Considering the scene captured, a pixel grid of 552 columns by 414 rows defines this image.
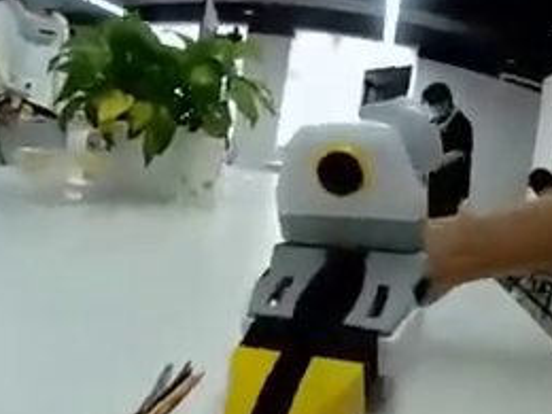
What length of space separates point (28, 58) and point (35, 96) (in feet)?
0.51

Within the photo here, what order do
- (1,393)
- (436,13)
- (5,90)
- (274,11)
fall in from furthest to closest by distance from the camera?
1. (274,11)
2. (436,13)
3. (5,90)
4. (1,393)

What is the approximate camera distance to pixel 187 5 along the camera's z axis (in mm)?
5189

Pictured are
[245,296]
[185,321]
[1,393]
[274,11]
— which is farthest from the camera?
[274,11]

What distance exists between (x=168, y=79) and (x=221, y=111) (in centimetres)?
10.3

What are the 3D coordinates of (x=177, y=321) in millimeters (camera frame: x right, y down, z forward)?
(-62, 71, 270)

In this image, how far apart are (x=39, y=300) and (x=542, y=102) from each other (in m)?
5.73

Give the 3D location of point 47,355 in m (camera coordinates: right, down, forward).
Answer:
(-0.117, 0.071, 0.199)

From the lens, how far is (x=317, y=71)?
17.028 ft

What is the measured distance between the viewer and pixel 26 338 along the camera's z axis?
8.32 inches

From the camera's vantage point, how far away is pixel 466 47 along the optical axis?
16.053ft

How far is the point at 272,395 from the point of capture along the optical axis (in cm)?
16.4

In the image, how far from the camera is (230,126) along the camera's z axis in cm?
74.2

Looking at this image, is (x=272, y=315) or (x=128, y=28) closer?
(x=272, y=315)

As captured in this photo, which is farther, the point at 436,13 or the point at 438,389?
the point at 436,13

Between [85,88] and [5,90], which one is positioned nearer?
[85,88]

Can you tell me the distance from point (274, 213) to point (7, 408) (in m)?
0.65

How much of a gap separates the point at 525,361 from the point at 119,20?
744 millimetres

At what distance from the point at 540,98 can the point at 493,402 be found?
5.69 metres

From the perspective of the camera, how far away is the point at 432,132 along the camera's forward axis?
22.7 cm

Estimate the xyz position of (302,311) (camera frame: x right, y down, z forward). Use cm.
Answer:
(1.3, 4.8, 20.6)

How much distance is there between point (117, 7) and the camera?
505.3 cm

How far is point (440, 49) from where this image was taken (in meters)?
4.98
